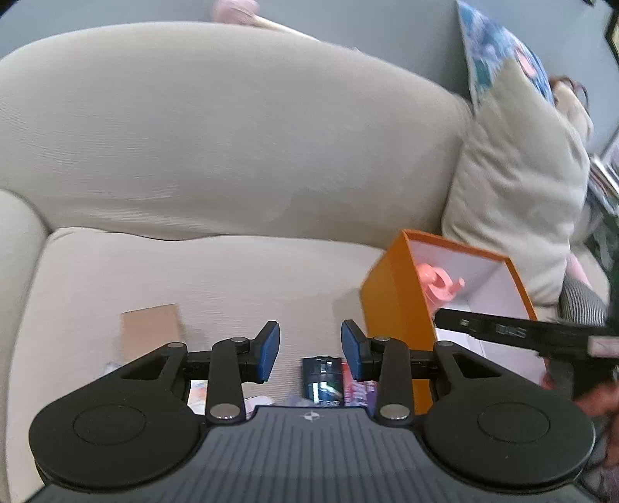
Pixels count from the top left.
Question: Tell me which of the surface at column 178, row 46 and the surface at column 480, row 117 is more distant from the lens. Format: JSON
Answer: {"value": "surface at column 480, row 117"}

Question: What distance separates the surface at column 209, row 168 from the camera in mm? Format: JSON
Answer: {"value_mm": 358}

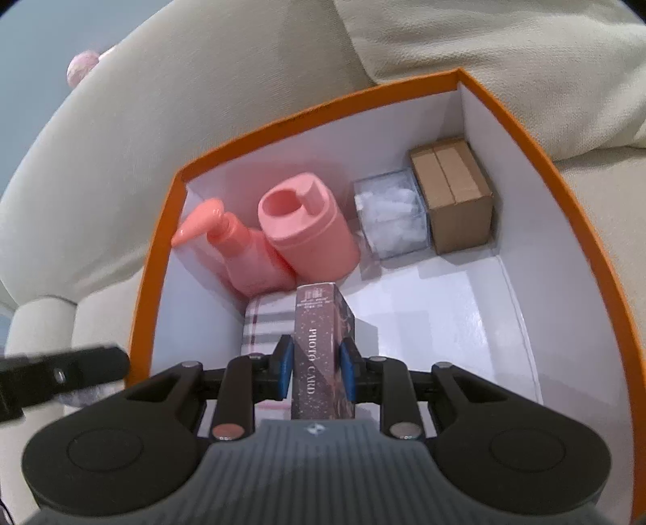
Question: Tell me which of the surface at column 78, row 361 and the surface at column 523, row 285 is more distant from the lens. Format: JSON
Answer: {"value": "surface at column 523, row 285"}

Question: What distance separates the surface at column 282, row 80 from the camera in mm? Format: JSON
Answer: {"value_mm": 257}

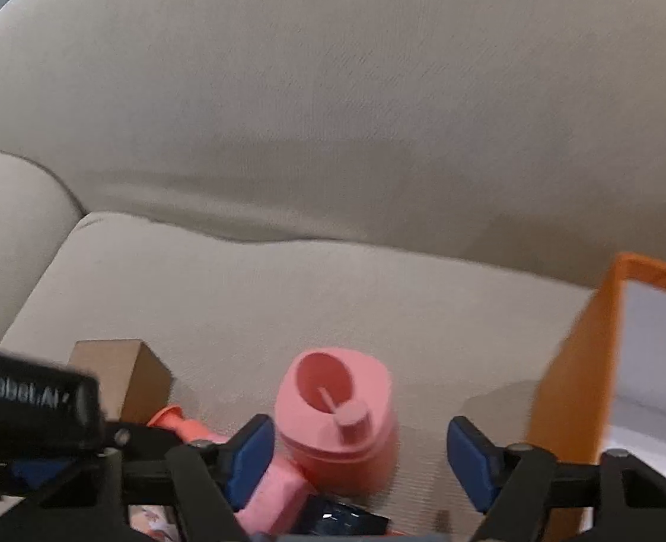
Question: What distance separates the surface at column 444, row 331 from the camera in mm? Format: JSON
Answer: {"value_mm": 294}

